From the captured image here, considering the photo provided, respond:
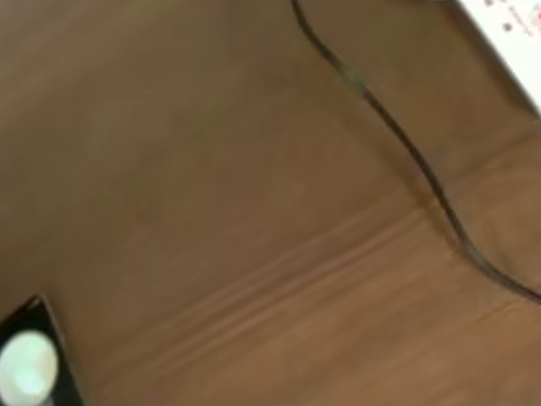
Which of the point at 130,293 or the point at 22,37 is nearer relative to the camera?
the point at 130,293

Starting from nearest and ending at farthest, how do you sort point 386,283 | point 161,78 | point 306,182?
point 386,283
point 306,182
point 161,78

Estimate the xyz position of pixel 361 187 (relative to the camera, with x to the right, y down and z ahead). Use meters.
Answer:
(0.059, -0.010, 0.551)

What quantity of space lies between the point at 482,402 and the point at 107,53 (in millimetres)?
399

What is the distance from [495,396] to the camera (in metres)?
0.477

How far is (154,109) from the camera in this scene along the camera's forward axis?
2.111 feet

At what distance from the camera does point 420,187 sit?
1.750 ft

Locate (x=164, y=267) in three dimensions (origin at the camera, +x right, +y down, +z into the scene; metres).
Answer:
(-0.074, 0.045, 0.595)

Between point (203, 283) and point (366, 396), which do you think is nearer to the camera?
point (366, 396)

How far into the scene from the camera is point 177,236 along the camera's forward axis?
598 mm

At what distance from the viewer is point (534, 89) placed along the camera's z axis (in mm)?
500

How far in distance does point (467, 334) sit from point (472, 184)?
0.093m

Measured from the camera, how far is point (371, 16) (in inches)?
23.15

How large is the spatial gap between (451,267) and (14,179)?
1.195 feet

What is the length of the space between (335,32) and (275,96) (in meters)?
0.063

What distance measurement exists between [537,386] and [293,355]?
0.488ft

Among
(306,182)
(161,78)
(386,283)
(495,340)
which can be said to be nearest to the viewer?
(495,340)

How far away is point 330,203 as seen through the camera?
556 mm

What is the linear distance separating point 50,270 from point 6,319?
0.162ft

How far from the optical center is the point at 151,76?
655 millimetres

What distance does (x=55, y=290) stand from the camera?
2.060 ft

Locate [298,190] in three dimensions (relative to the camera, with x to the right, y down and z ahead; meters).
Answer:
(0.019, -0.009, 0.569)

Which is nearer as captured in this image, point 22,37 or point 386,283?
point 386,283
